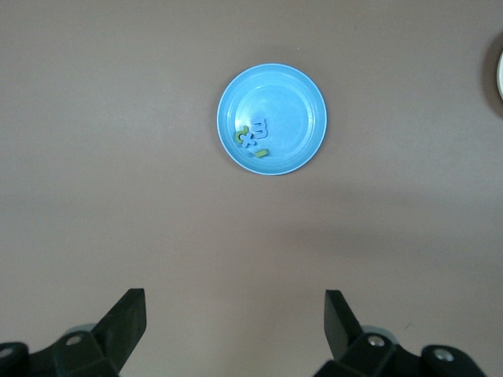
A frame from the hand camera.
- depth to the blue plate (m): 0.574
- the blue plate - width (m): 0.200
